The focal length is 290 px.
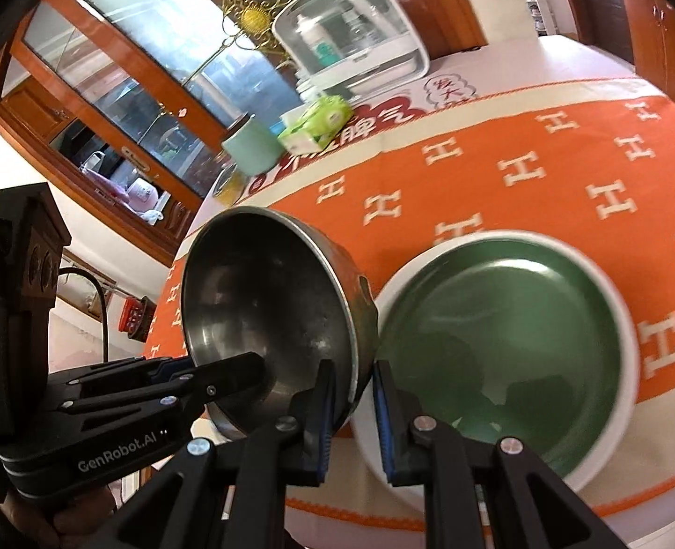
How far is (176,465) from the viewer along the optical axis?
0.177ft

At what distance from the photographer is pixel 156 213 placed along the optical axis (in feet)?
4.204

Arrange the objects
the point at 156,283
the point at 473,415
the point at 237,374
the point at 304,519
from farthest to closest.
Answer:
the point at 156,283
the point at 304,519
the point at 473,415
the point at 237,374

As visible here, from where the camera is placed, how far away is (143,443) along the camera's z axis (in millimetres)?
68

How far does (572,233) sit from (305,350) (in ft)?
0.791

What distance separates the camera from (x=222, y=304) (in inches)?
6.17

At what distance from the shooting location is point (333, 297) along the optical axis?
142 millimetres

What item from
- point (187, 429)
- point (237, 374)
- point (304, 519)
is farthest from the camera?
point (304, 519)

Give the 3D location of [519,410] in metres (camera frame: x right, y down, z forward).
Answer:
(0.121, 0.089, 0.147)

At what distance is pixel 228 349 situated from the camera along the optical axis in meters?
0.156

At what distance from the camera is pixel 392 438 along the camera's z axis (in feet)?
0.230

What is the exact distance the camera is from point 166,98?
2.115ft

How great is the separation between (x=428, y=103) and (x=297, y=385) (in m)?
0.490

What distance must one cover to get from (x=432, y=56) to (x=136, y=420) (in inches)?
32.23

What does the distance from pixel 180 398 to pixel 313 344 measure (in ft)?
0.248

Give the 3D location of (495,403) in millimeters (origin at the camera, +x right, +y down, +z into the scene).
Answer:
(107, 87, 159)

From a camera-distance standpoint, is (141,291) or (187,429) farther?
(141,291)

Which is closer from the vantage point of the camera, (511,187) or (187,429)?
(187,429)

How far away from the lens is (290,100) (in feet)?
2.364

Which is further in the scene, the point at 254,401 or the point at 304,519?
the point at 304,519

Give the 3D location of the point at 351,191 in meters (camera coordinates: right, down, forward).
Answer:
(0.018, -0.116, 0.389)

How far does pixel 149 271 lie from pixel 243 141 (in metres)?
1.271

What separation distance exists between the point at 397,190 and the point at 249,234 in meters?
0.246
